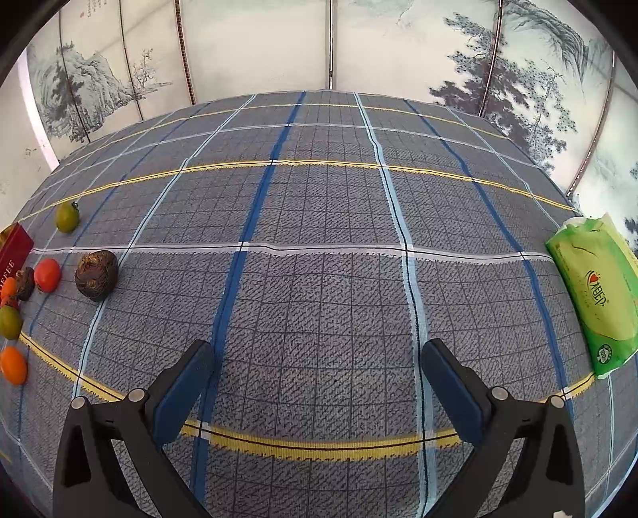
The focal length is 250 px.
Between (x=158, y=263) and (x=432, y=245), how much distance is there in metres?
0.19

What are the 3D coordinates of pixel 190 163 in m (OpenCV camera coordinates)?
(-0.142, -0.120, 0.230)

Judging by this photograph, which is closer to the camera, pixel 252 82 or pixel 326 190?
pixel 326 190

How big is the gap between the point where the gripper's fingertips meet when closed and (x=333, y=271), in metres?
0.04

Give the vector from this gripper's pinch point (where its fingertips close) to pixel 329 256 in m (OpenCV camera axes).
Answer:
(0.007, -0.045, 0.018)

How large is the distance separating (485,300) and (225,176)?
9.13 inches

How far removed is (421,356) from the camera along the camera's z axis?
0.10 m

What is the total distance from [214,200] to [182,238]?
45mm

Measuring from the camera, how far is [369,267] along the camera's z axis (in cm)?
14.2

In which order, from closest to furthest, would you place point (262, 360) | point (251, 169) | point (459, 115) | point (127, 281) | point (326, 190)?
1. point (262, 360)
2. point (127, 281)
3. point (326, 190)
4. point (251, 169)
5. point (459, 115)

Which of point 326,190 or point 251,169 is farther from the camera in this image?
point 251,169

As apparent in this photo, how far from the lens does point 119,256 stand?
0.500ft

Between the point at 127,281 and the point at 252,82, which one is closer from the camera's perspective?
the point at 127,281

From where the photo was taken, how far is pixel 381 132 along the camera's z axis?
27.0 centimetres

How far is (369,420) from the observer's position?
0.09 m

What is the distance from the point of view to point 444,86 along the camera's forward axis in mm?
510

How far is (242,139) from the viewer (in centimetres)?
25.8

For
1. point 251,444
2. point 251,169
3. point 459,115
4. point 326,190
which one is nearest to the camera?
point 251,444

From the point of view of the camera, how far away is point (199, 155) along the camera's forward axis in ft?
0.78

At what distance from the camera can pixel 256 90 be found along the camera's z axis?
2.132 ft

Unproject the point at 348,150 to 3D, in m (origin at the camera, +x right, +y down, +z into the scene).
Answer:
(0.033, -0.126, 0.233)

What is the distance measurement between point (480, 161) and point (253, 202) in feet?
0.92

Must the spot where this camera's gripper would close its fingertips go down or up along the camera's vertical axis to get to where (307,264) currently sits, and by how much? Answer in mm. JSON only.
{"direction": "up", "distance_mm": 40}

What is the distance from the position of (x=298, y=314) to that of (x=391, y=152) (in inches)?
8.14

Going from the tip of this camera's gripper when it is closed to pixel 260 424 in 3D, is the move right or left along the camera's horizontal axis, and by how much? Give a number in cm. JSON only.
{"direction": "left", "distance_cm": 2.6}

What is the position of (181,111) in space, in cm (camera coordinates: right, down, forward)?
(-30.6, -36.0, 40.4)

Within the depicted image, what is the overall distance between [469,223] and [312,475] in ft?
0.65
